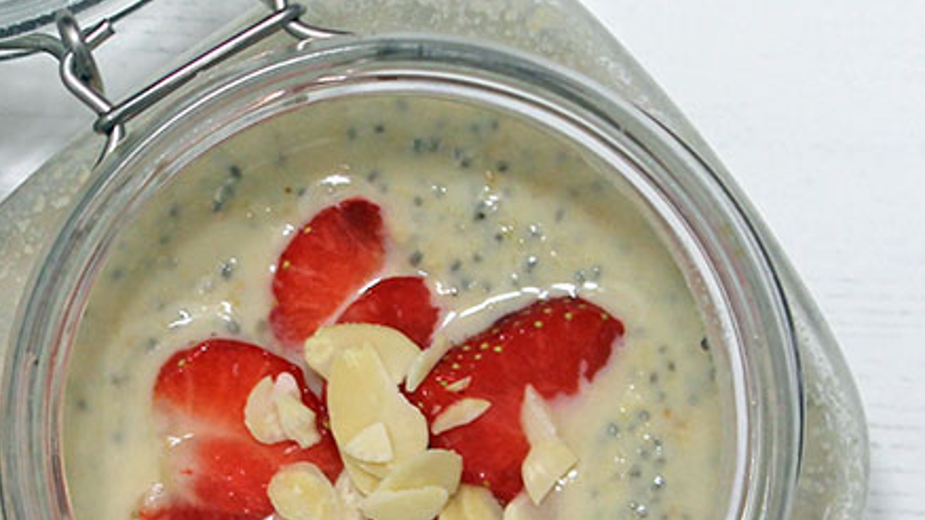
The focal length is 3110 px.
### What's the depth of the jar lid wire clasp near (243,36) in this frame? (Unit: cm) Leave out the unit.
38.1

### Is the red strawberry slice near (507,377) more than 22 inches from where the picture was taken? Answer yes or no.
no

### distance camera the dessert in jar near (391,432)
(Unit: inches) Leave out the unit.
15.1

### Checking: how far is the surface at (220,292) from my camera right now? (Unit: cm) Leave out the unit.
39.7

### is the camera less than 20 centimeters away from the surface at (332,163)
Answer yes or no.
no

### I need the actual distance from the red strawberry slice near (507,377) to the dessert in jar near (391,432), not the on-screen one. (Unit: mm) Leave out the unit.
17

